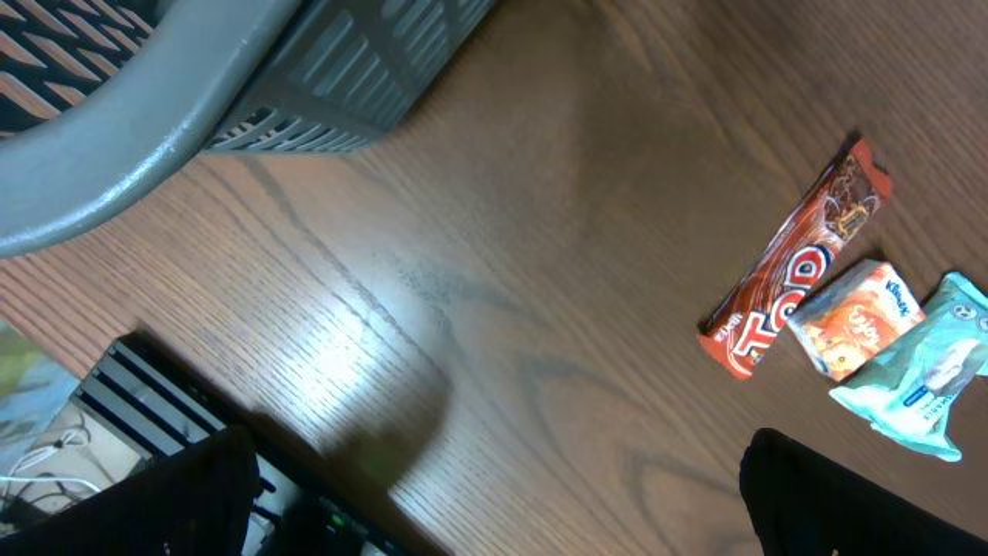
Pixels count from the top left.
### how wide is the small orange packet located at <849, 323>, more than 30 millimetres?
yes

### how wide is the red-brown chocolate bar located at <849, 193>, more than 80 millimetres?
no

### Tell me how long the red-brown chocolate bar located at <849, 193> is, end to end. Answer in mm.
172 millimetres

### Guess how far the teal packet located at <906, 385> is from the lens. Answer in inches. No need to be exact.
13 inches

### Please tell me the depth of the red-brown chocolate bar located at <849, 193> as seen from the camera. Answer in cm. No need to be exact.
34 centimetres

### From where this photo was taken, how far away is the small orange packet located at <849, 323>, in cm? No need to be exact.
33 centimetres

